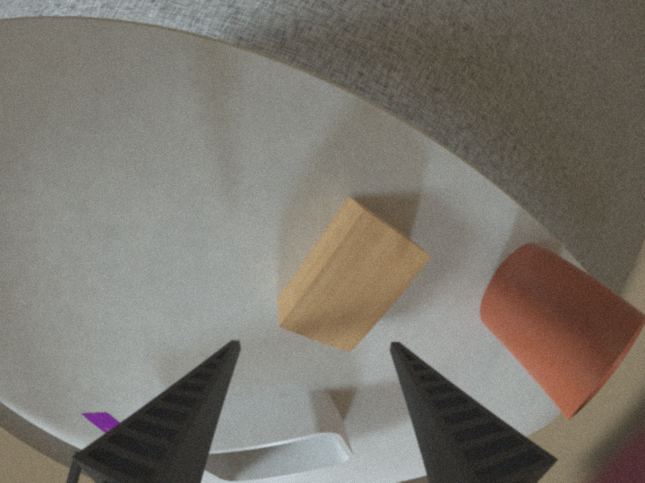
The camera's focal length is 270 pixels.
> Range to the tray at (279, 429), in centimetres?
16.1 centimetres
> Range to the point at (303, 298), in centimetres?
12.4 centimetres
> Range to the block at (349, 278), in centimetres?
12.5 centimetres
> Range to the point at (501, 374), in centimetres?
25.7 centimetres
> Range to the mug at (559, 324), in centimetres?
11.5 centimetres
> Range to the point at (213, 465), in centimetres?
18.1 centimetres
